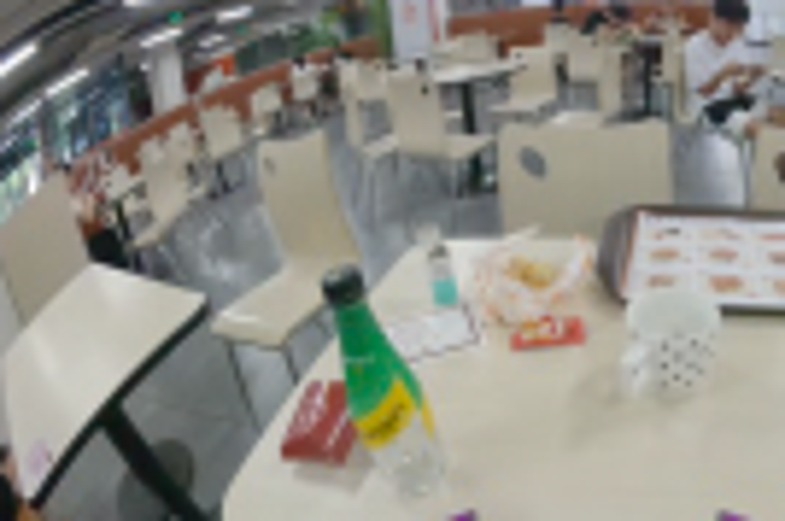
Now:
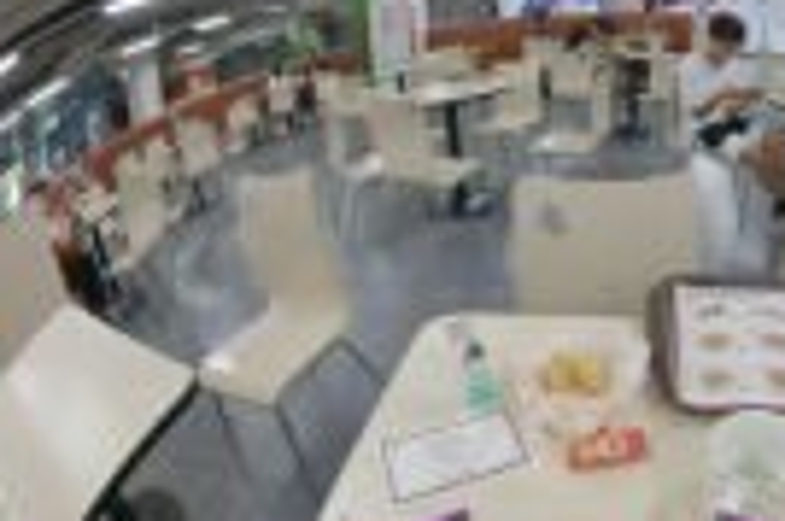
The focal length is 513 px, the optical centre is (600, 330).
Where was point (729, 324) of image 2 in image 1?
[682, 242]
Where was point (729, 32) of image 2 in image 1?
[734, 12]
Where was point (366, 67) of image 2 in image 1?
[388, 54]
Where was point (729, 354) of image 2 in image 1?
[676, 263]
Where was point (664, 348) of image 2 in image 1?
[614, 256]
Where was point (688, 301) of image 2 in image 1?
[647, 225]
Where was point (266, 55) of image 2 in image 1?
[290, 45]
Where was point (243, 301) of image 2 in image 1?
[261, 269]
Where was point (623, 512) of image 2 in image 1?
[552, 381]
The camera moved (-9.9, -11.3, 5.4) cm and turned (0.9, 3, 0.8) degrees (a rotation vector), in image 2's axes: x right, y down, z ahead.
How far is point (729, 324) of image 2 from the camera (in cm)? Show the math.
Match in image 1: (682, 242)
Lens distortion: small
With the camera's turn undone = (682, 242) rotated by (-0.9, -3, -0.8) degrees = (653, 250)
Disparity in x = 653 - 729 = -76 px
Pixels from centre = 653 - 600 = 53 px
Depth = (focal length * move right - pixels from centre * move ahead) / disparity = (513 * (-9.9) - 53 * 5.4) / (-76) = (-5078.7 - 286.2) / (-76) = -5364.9 / (-76) = 70.6 cm
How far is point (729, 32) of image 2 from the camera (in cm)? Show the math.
Match in image 1: (734, 12)
Lens distortion: too large to triangulate
Estimated depth: about 211.8 cm
